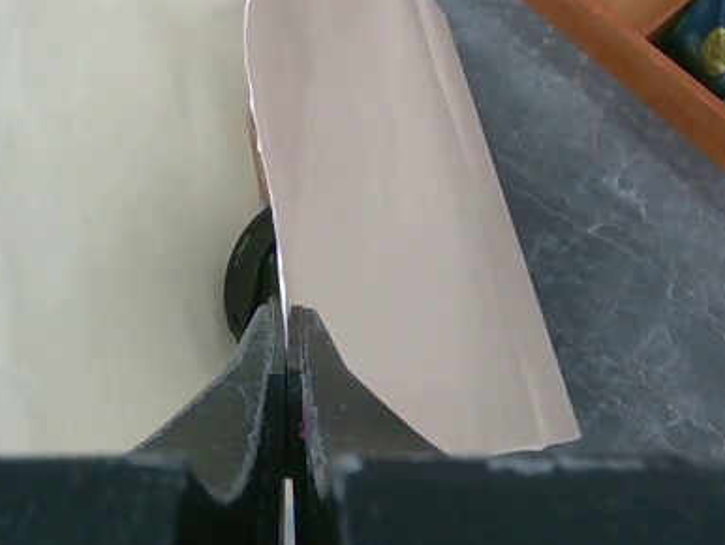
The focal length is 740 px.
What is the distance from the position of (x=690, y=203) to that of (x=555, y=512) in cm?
45.2

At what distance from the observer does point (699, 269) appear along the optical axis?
43.6 centimetres

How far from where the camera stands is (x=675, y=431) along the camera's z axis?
42.0cm

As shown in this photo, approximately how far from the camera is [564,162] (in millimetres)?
460

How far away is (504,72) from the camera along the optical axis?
0.479 meters

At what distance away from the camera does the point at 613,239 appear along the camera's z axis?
0.447 meters

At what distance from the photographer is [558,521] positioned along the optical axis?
0.113ft

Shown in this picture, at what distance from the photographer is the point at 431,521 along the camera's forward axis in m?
0.034

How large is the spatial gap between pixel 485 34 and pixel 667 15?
0.371 ft

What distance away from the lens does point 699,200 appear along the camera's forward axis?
1.457 feet

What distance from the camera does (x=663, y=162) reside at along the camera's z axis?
45.2 centimetres

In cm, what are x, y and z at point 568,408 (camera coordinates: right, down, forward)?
(11.0, 7.3, 41.4)

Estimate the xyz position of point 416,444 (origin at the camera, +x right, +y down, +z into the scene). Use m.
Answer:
(0.006, 0.019, 0.085)

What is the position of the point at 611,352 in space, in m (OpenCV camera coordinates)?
(0.140, 0.045, 0.433)
